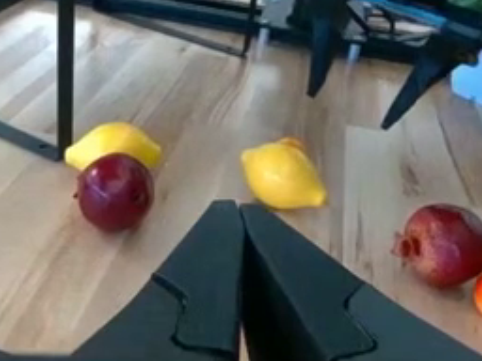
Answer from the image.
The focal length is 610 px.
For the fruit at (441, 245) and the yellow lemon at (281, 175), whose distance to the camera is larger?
The more distant is the yellow lemon.
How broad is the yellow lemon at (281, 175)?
Around 4.5 cm across.
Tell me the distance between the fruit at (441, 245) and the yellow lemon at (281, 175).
approx 10.9 cm
